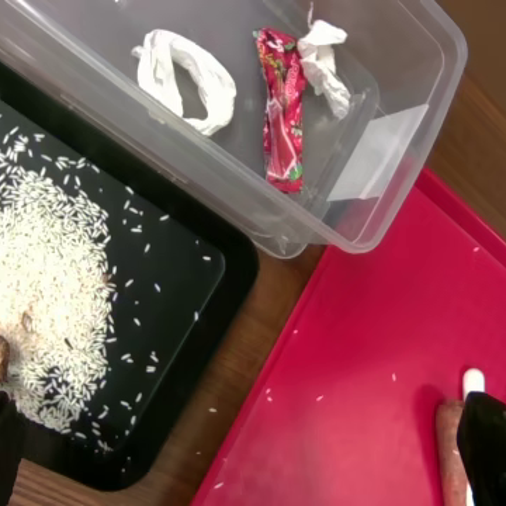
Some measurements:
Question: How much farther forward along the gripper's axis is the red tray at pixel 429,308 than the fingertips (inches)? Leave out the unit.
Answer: 11.5

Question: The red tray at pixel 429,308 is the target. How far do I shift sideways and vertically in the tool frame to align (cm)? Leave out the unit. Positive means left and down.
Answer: (-17.8, 16.2)

